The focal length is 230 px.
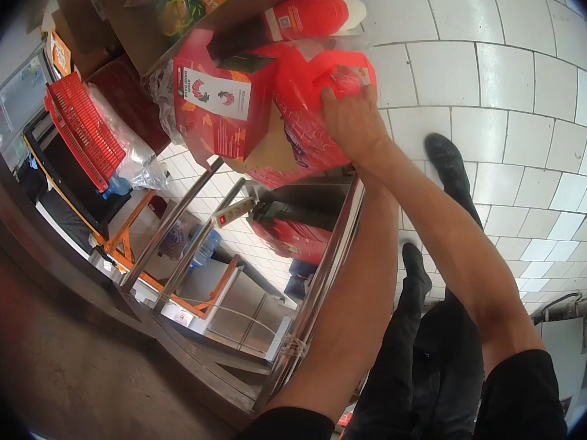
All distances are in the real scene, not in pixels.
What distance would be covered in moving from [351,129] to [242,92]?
0.164m

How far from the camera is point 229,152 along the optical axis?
379 millimetres

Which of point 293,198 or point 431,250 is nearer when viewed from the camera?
point 431,250

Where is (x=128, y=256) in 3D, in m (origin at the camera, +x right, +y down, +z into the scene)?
(-1.265, 0.281, 1.374)

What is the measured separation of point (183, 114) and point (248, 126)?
0.148 metres

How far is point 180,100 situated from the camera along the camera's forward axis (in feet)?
1.108

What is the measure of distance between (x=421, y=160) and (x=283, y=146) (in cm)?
51.0

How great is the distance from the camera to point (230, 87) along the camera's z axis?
0.905 feet

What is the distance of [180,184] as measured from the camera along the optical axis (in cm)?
169.0

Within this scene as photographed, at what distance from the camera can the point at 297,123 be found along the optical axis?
1.313 ft

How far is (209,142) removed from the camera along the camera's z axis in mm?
375

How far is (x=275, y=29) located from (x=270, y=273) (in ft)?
7.632

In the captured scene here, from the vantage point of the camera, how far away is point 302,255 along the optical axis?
3.151ft

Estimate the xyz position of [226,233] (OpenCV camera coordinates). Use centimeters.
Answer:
(-65.8, 13.0, 214.8)

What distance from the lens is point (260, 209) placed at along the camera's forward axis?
94.9cm

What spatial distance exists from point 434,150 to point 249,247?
1.863 metres

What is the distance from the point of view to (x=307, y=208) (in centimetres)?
82.9

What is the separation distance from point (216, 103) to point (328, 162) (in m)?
0.276

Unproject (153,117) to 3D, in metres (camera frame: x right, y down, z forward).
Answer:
(-0.413, -0.296, 0.517)
